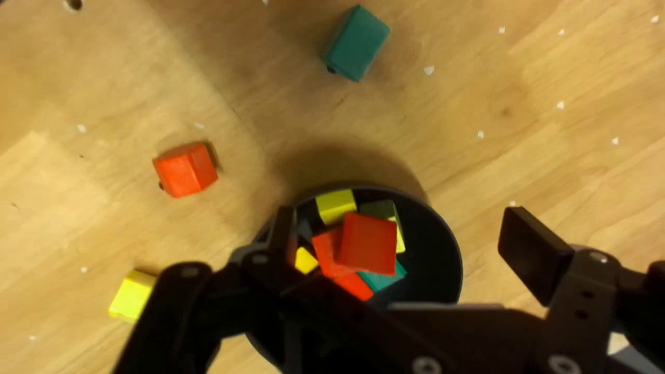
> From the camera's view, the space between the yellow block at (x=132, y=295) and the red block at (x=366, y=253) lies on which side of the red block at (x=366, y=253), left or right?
left
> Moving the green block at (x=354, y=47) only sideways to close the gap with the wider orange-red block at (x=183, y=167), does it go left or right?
left
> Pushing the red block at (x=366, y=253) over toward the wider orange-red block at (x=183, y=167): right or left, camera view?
left
